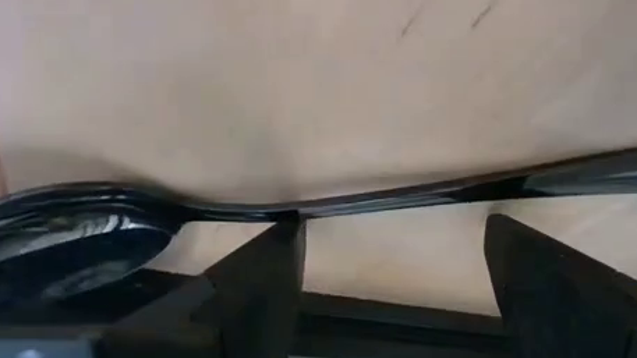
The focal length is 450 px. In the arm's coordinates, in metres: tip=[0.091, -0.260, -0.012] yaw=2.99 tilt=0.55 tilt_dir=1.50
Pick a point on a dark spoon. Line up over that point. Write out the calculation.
Dark spoon: pixel (329, 204)
Spot straight below the gripper: (401, 232)
Offset right in the image: about -0.017 m
Offset up in the image: about 0.017 m
Image right, in the arm's axes = (cos(yaw), sin(yaw)) = (cos(2.99), sin(2.99)) = (-0.989, 0.151)
Image up, in the arm's axes = (-sin(yaw), cos(yaw)) = (-0.151, -0.989)
Move = offset right * image right + offset up * image up = -0.017 * (-0.989, 0.151) + 0.017 * (-0.151, -0.989) = (0.014, -0.019) m
Target = tip + move = (0.091, -0.260) + (0.014, -0.019) = (0.105, -0.279) m
Distance to move = sqrt(0.014^2 + (-0.019)^2) = 0.024 m
Lined up already (within 0.02 m)? 0.024 >= 0.02, so no
